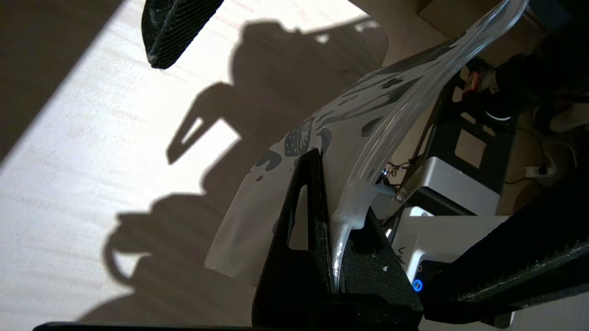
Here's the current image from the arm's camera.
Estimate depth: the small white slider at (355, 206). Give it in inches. 3.4
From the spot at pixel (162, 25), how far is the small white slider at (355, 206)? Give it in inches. 3.0
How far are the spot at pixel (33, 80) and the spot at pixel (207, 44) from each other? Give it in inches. 4.4
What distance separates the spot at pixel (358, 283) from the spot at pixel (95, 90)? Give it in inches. 8.1
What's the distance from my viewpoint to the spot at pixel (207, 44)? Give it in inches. 8.9
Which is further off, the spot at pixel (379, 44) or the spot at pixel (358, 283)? spot at pixel (379, 44)
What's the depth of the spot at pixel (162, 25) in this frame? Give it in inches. 3.3
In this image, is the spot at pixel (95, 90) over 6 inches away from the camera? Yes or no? yes
